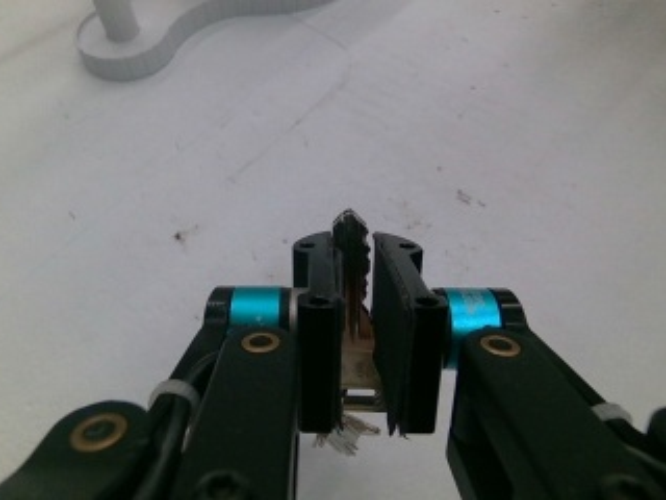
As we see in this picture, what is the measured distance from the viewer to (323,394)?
80 millimetres

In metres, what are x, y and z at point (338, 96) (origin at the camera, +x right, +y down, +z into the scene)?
(0.003, -0.091, 0.269)

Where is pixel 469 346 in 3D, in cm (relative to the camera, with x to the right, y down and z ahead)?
(2.1, 1.5, 7.1)

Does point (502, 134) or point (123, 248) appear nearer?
point (123, 248)

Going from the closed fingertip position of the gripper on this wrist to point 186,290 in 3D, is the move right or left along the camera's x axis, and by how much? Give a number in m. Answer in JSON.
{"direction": "left", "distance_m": 0.072}

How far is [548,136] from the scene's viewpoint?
26.3 centimetres

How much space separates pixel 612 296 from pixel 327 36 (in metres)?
0.225

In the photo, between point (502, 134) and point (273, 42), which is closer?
point (502, 134)

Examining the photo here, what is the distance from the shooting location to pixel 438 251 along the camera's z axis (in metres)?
0.222

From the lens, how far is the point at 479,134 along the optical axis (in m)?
0.261

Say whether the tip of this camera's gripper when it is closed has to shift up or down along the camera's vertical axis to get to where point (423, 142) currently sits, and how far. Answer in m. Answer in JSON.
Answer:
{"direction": "up", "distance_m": 0.067}

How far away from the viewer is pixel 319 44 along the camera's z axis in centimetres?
29.1

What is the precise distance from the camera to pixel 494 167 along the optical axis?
0.249 meters

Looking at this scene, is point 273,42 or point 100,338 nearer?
point 100,338

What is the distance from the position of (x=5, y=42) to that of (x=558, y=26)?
367mm

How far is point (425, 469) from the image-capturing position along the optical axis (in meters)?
0.175

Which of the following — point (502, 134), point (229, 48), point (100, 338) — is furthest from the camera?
point (229, 48)

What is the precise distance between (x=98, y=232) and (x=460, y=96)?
0.712 feet

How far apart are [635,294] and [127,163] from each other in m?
0.262

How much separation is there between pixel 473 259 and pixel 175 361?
0.145m

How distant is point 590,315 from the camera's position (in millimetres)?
210

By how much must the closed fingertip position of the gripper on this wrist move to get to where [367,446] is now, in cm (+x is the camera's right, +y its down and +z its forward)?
(0.9, 7.0, 6.4)

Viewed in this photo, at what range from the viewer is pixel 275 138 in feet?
0.825

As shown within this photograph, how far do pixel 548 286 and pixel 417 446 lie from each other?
0.098 meters

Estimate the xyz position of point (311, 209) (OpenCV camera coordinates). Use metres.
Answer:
(-0.011, -0.021, 0.230)

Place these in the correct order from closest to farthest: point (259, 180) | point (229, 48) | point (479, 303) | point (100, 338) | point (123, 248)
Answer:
point (479, 303) → point (100, 338) → point (123, 248) → point (259, 180) → point (229, 48)

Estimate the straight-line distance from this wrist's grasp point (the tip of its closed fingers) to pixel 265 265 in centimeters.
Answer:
10.6
